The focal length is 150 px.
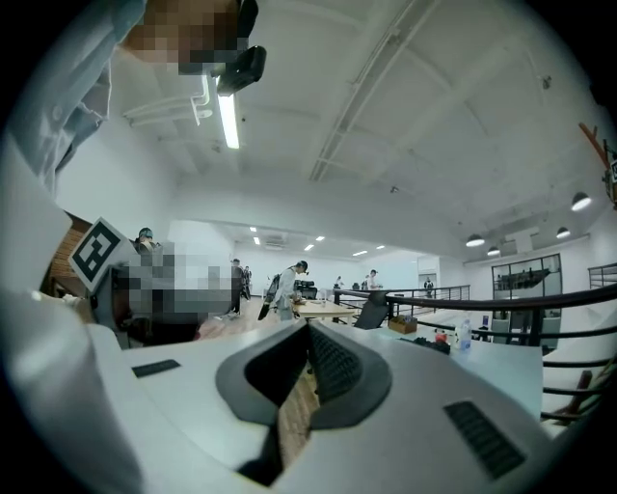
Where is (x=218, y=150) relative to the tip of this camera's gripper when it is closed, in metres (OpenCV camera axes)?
(-1.429, -1.571, 1.696)

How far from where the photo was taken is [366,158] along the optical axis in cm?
272.3

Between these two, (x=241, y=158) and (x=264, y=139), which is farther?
(x=241, y=158)

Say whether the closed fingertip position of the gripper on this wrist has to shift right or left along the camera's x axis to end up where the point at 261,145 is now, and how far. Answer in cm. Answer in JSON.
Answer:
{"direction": "left", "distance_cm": 92.9}

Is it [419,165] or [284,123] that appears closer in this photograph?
[284,123]

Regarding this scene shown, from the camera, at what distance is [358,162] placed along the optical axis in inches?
112.40

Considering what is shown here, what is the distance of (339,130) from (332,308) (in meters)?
2.966

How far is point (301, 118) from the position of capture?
1.888 m

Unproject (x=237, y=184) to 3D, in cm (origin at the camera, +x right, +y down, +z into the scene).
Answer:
(-159.3, -139.0, 285.4)

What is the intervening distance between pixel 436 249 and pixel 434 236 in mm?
454

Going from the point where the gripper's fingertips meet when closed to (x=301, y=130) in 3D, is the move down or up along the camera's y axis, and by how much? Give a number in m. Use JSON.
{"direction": "up", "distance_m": 2.096}

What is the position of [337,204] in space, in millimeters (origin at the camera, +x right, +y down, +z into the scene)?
(669, -1058, 3382)

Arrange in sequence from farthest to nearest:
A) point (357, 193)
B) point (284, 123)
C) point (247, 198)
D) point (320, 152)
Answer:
point (357, 193)
point (247, 198)
point (320, 152)
point (284, 123)

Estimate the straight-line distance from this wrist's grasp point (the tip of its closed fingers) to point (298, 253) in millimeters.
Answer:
5907

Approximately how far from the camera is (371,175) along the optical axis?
10.029 feet

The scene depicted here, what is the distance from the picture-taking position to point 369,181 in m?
3.276

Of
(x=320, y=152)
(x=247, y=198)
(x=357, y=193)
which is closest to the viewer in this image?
(x=320, y=152)

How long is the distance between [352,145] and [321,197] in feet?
4.300

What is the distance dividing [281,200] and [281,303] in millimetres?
2117

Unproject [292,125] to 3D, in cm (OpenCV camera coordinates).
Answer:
(-29.7, -206.9, 202.9)

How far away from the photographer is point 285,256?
5.848m

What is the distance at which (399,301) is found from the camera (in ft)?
4.781

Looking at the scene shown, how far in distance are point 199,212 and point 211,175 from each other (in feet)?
3.057

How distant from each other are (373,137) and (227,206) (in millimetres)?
3205

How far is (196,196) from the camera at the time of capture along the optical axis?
8.538 feet

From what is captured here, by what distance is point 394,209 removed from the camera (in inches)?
148.19

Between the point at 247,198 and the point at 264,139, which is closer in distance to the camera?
the point at 264,139
